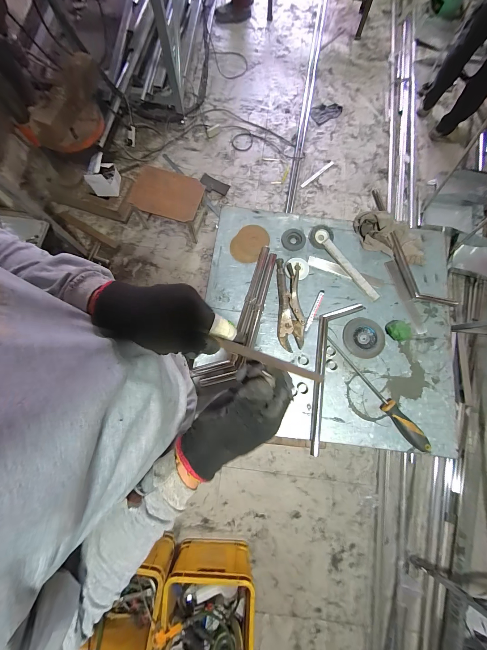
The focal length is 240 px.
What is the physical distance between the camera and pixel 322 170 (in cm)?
178.8

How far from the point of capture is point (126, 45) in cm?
181.1

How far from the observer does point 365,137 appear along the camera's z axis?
1847 mm

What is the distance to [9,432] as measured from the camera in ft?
0.519

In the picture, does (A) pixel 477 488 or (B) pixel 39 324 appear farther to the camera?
(A) pixel 477 488

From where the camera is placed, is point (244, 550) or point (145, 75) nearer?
point (244, 550)

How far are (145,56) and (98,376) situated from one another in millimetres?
2577

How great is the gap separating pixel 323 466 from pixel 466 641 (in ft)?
3.350

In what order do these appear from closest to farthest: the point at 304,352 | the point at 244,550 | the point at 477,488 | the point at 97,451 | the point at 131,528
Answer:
the point at 97,451
the point at 131,528
the point at 304,352
the point at 244,550
the point at 477,488

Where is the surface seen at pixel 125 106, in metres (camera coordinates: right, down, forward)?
(-0.837, -1.550, 1.712)

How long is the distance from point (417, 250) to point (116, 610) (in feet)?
6.093

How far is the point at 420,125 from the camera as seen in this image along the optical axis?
1951 millimetres

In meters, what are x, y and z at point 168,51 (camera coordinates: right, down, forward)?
(-0.504, -1.827, 1.610)

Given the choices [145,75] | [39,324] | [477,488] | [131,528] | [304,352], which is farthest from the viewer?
[145,75]

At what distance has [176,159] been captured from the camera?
1761mm

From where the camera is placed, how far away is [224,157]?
70.27 inches

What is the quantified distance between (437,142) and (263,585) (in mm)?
3176

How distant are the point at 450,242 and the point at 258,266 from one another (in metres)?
1.777

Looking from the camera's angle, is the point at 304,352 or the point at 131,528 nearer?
the point at 131,528

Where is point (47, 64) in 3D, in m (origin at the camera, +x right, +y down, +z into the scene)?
(-1.369, -1.814, 1.680)

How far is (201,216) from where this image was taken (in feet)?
5.340

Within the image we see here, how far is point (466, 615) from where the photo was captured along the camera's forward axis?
119.9 cm

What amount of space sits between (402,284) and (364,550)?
1428mm
